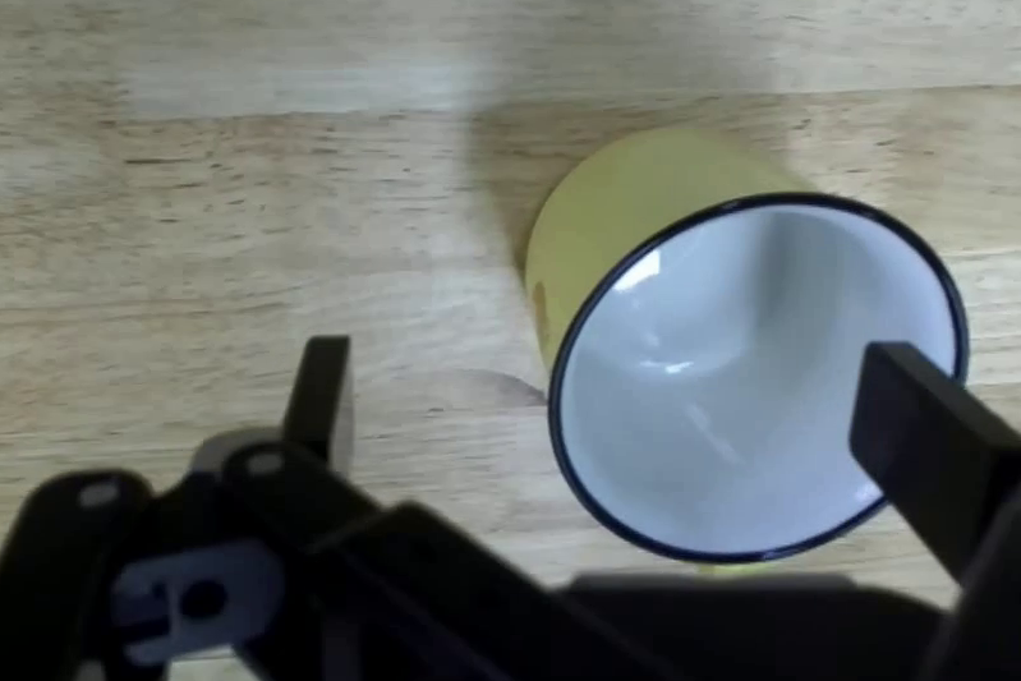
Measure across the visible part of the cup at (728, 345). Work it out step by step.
True size ~ 9.4 cm
Edge pixels: (636, 544), (804, 182)
Size in the image = sqrt((804 - 636)**2 + (544 - 182)**2) = 399 px
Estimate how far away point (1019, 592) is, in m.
0.086
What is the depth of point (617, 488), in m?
0.233
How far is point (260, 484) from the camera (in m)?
0.111
